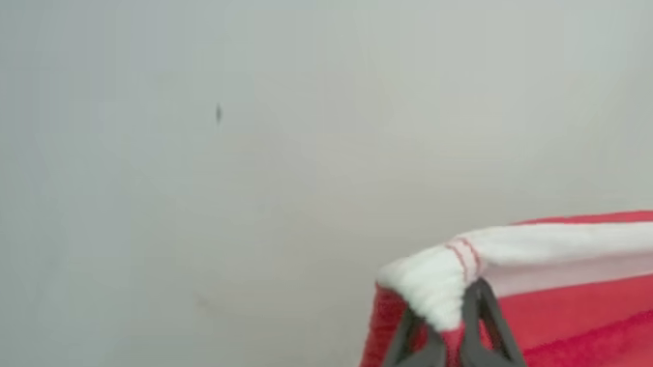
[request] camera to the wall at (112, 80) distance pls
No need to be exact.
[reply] ~30 cm
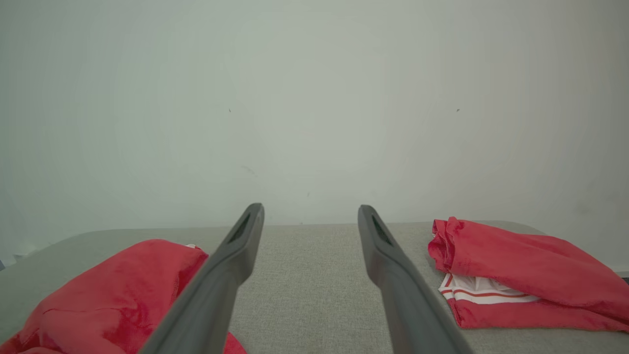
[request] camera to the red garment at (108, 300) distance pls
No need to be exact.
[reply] ~26 cm
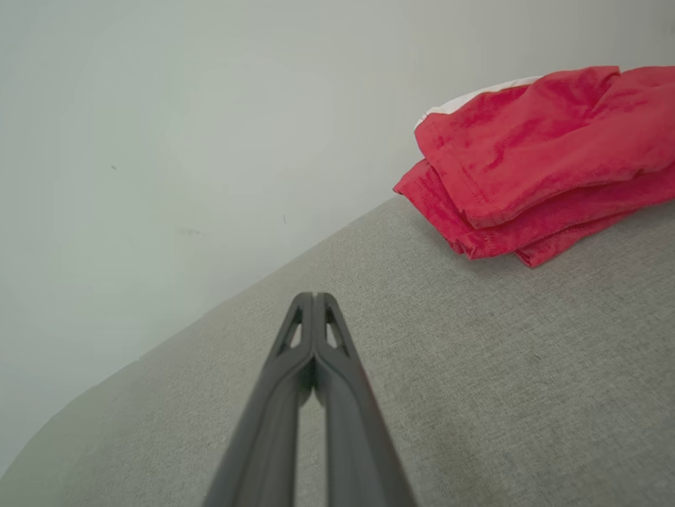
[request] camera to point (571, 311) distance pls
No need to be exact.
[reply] ~19 cm
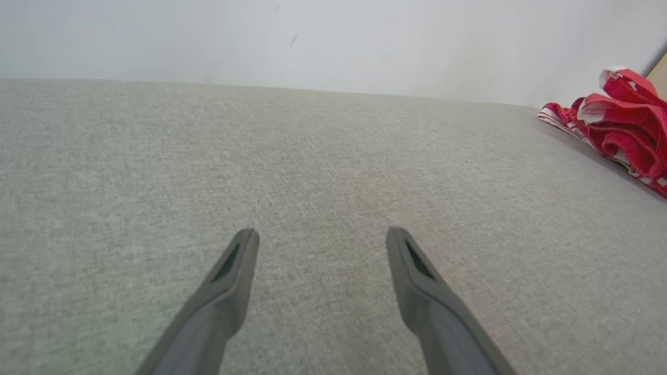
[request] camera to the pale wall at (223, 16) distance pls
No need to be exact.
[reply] ~42 cm
